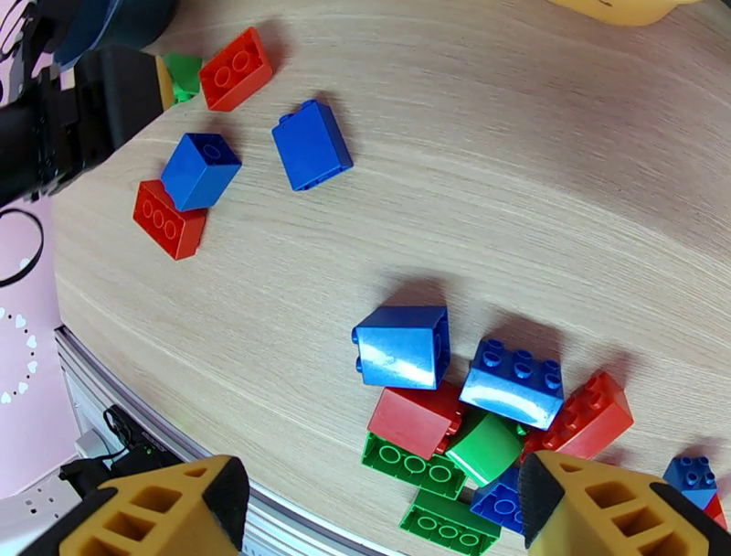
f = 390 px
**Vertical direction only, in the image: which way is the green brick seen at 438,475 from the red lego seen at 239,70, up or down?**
Down

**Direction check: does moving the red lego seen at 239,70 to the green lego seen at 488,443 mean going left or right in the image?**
Right

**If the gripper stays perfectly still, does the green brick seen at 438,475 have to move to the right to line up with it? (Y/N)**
N

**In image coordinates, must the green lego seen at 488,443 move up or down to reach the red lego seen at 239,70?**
Up

